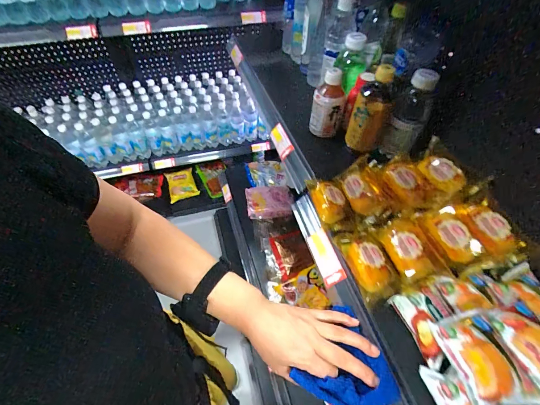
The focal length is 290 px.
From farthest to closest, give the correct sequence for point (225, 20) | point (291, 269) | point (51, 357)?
1. point (225, 20)
2. point (291, 269)
3. point (51, 357)

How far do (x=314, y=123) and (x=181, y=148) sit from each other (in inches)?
42.57

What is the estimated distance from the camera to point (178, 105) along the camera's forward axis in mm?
1477

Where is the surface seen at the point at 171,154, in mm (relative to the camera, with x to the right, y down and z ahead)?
(-533, -257, 1584)

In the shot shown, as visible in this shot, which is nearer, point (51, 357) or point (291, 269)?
point (51, 357)

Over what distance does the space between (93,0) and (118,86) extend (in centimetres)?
47.5

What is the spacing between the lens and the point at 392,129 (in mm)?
555

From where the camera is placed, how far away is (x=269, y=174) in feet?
4.637

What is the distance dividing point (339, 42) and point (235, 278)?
556mm

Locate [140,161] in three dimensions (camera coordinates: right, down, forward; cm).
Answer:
(-65.6, -20.7, 147.9)

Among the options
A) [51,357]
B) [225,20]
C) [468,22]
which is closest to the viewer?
[51,357]

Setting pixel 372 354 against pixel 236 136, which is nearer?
pixel 372 354

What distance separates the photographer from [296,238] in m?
1.100

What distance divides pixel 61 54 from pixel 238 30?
2.754 ft

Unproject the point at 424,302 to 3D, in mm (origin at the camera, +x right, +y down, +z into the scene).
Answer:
(203, 131, 383)

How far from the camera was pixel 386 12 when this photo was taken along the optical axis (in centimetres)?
57.0

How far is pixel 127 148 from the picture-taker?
1441mm

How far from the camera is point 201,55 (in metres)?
1.644

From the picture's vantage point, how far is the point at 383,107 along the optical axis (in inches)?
20.67

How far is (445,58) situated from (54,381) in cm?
70.7

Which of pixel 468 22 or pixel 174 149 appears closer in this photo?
pixel 468 22

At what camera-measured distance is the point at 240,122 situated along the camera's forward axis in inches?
60.03

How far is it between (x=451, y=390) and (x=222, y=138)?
1.454 m
